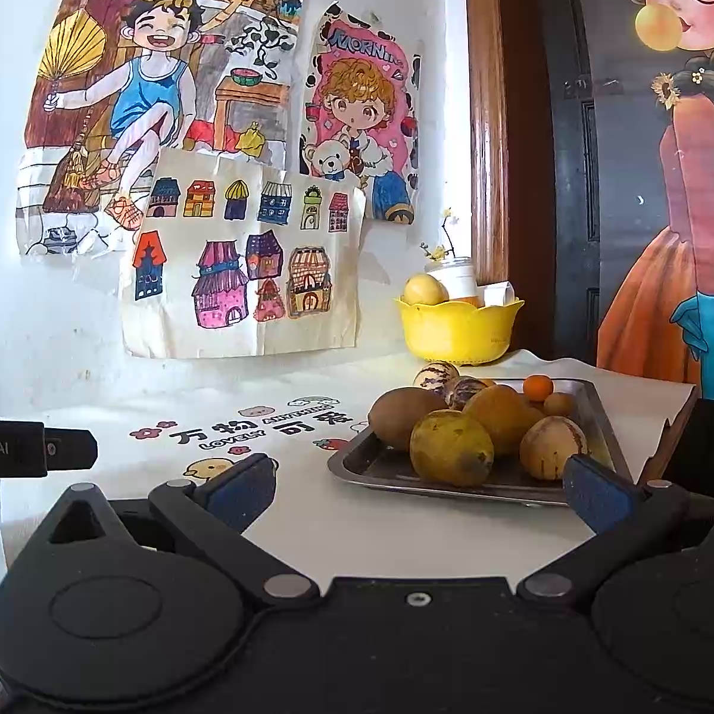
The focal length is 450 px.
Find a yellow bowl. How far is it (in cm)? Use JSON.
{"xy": [458, 333], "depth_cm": 64.7}
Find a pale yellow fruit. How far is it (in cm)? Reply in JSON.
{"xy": [421, 290], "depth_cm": 64.0}
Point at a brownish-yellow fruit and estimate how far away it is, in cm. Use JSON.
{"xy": [451, 449], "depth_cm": 25.7}
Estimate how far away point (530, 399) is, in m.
0.477
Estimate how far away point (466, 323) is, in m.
0.639
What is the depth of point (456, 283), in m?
0.674
